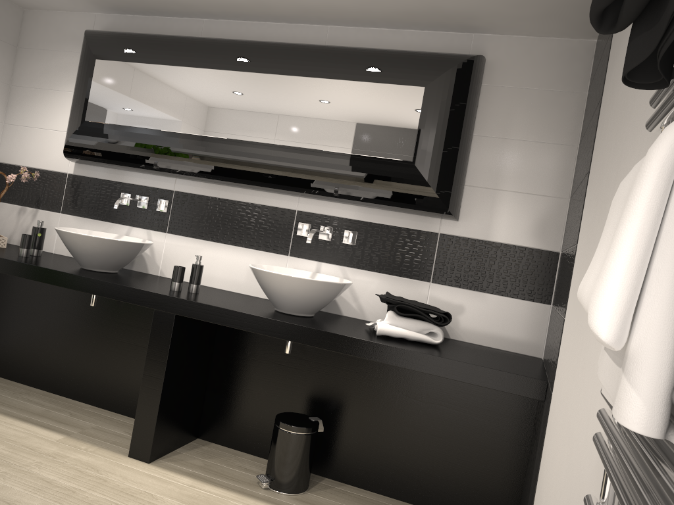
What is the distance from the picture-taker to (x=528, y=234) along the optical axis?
3.08m

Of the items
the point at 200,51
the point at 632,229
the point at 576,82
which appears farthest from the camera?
the point at 200,51

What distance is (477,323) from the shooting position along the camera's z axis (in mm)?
3126

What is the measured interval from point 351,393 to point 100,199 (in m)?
2.14

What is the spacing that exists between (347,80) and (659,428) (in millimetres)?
2860

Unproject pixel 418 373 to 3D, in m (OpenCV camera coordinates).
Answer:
(0.42, 0.73, 3.02)

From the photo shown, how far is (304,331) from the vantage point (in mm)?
2720

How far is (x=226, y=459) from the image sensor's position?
10.3ft

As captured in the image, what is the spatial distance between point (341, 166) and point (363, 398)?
1.24 m

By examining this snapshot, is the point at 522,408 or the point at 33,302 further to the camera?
the point at 33,302

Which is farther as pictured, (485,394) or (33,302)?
(33,302)

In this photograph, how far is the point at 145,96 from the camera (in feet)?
11.6

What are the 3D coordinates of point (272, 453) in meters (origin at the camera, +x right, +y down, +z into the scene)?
(-0.32, 1.09, 2.89)

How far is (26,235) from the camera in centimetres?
351

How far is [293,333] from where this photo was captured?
2735mm

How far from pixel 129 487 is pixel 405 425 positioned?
1.36 m

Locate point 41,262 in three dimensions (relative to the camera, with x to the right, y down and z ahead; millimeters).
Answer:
(-1715, 170, 3381)

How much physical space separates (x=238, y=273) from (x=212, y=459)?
3.51ft

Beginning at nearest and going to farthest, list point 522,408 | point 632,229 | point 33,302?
1. point 632,229
2. point 522,408
3. point 33,302

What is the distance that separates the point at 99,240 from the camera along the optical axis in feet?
10.7

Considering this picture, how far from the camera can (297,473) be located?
2856 millimetres

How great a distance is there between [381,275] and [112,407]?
6.03ft

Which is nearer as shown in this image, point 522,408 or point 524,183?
point 522,408
